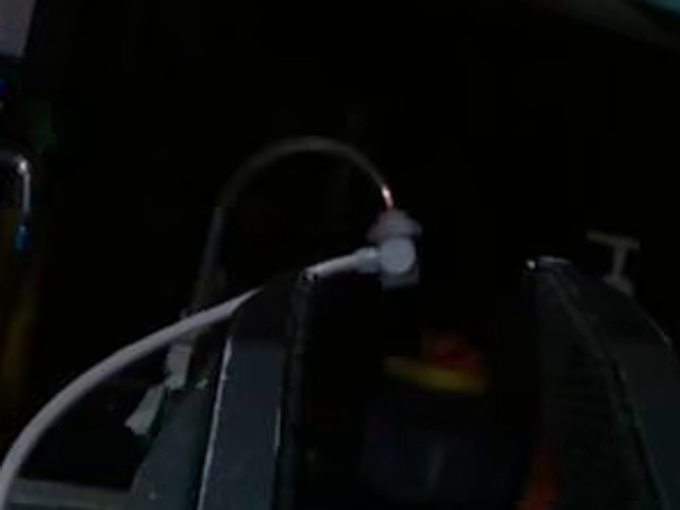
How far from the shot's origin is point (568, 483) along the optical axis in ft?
0.306

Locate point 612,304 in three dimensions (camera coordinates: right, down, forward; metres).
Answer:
(0.027, 0.005, 0.094)

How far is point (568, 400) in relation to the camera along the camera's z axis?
0.094m

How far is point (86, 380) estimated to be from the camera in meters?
0.563

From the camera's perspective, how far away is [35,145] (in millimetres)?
735

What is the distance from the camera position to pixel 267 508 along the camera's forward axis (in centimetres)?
7.3

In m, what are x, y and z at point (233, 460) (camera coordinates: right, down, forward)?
(-0.009, 0.016, 0.078)

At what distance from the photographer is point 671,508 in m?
0.073

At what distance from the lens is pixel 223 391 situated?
8.5 centimetres

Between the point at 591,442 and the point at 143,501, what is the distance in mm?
40

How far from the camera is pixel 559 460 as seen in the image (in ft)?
0.321

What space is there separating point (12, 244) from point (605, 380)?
66.5cm

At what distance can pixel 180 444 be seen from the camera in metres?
0.081

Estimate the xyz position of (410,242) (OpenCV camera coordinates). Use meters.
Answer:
(0.050, -0.011, 0.668)
